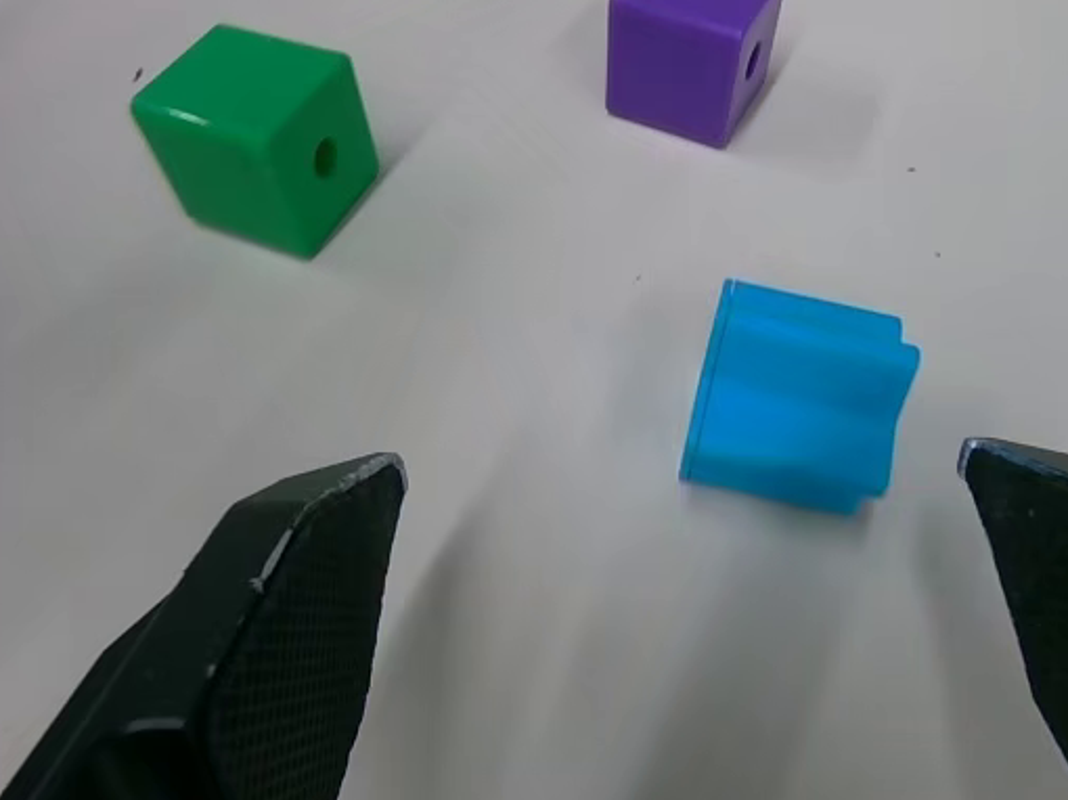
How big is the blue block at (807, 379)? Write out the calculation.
Actual span ≈ 3.1 cm
Endpoints: (780, 499), (825, 303)
Span in the image = √((825 - 780)² + (499 - 303)²) = 201 px
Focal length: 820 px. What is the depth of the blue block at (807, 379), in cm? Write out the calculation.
Distance = focal length × actual span / span in the image = 820 × 3.1 / 201 = 12.6 cm
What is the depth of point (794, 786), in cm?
11.0
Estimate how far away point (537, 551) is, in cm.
12.9
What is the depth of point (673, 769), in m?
0.11
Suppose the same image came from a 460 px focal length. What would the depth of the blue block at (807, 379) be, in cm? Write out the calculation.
Distance = focal length × actual span / span in the image = 460 × 3.1 / 201 = 7.1 cm
